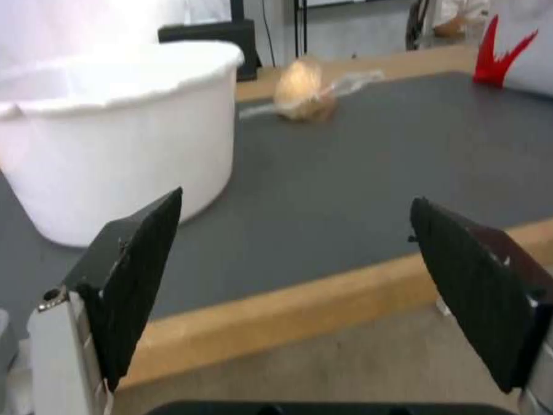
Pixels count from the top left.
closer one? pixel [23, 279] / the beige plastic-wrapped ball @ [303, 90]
pixel [23, 279]
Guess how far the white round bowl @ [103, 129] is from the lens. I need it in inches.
approx. 7.4 inches
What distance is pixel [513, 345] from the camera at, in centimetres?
approx. 7.9 centimetres
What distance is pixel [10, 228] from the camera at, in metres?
approx. 0.260 metres
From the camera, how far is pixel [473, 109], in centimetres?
approx. 43.6 centimetres
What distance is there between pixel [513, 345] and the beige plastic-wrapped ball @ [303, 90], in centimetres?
approx. 36.9 centimetres
